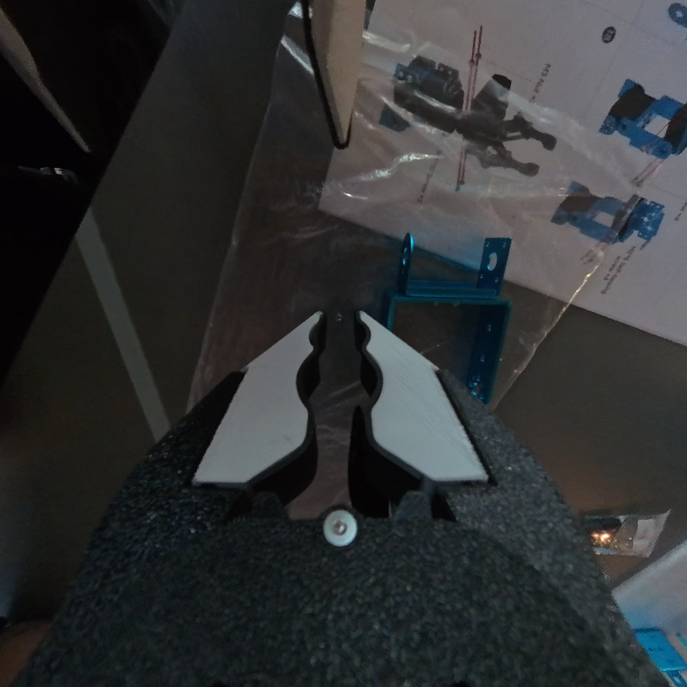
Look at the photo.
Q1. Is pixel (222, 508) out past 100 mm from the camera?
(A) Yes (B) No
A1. B

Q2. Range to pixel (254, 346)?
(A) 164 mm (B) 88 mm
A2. A

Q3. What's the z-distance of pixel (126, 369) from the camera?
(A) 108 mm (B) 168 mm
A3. B

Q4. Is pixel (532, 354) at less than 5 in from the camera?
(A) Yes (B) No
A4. B

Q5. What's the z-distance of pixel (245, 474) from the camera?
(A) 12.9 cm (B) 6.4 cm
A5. B

